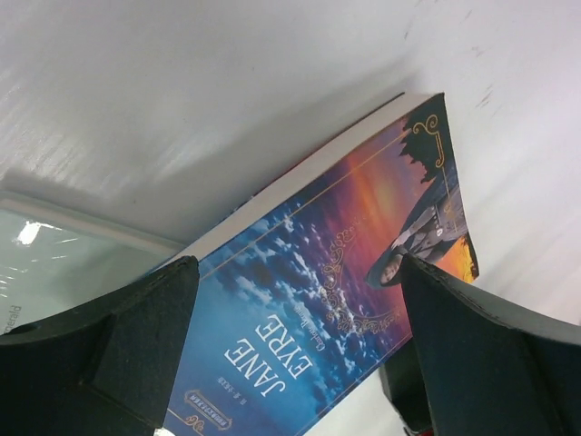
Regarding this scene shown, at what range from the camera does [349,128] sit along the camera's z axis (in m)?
0.19

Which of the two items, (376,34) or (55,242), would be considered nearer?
(55,242)

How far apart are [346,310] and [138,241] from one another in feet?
0.38

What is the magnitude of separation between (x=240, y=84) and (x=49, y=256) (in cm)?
11.4

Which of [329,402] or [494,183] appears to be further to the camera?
[494,183]

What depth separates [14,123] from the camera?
0.456 ft

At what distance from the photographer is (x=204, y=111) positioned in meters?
0.16

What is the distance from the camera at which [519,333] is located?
0.07m

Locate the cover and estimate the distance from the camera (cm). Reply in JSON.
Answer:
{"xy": [300, 309], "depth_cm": 18.4}

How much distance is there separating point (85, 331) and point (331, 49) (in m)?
0.16

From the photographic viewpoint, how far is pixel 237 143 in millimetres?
177

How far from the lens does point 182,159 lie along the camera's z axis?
0.17m

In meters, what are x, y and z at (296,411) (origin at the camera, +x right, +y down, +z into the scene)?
(0.001, 0.116, 0.213)

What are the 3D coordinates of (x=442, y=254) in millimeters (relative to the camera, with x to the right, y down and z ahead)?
(94, 23, 227)

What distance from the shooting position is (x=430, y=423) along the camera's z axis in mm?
273

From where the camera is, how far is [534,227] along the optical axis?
1.021 feet

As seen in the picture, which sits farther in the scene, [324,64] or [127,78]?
[324,64]

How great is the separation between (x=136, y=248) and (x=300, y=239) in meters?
0.08
